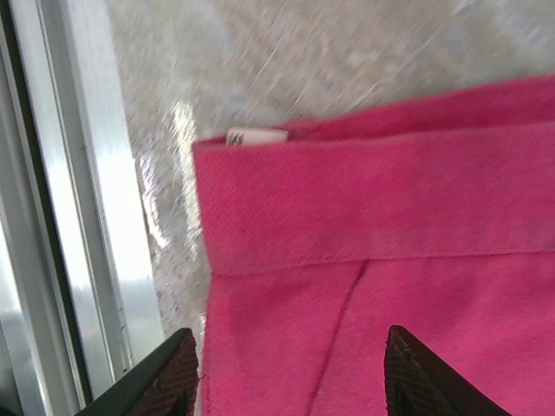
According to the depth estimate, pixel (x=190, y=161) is 124 millimeters from the camera.
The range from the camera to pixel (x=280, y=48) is 120 millimeters.
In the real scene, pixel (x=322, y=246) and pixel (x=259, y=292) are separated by 26 millimeters, point to point.
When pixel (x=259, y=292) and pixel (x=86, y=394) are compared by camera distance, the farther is pixel (x=86, y=394).
